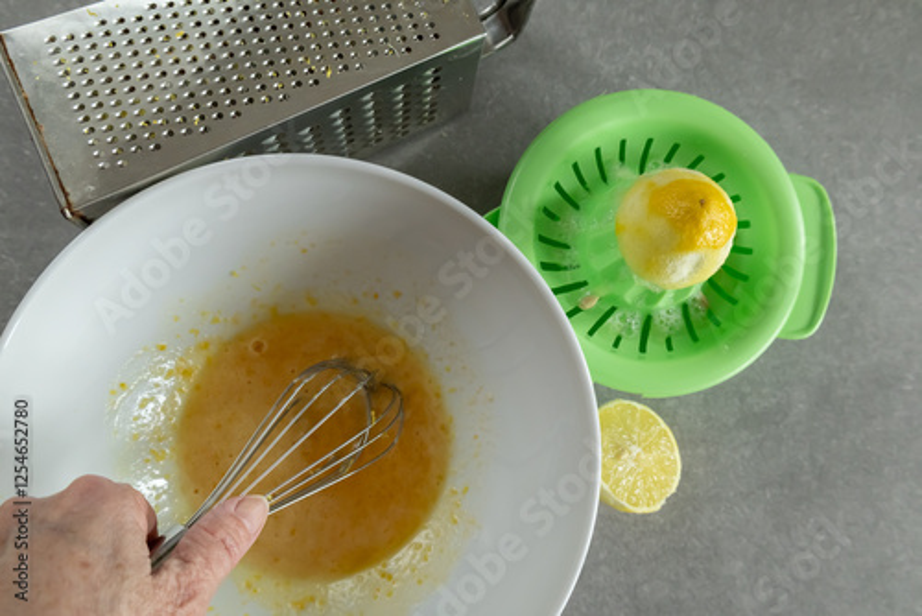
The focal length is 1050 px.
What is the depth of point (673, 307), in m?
0.53
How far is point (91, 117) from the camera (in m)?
0.46
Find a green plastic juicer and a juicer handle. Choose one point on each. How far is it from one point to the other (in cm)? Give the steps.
Green plastic juicer: at (635, 308), depth ≈ 53.4 cm
Juicer handle: at (812, 259), depth ≈ 53.2 cm
Offset in the image plane ≈ 9.3 cm
Depth offset = 53.4 - 53.2 = 0.2 cm
Distance = √(offset in the image plane² + depth offset²) = √(9.3² + 0.2²) = 9.3 cm
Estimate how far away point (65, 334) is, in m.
0.44
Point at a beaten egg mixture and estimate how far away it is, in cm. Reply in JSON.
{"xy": [345, 504], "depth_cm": 50.4}
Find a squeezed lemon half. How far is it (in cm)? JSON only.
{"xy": [675, 227], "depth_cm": 47.1}
